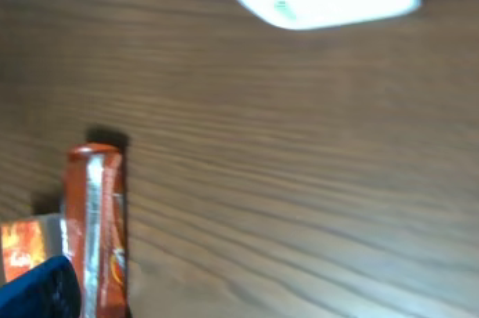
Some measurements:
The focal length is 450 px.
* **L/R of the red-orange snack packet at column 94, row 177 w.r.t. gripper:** left
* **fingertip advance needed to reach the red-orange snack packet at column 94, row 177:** 22.0cm
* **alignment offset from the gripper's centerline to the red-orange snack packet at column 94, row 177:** left: 15.2cm, down: 11.1cm
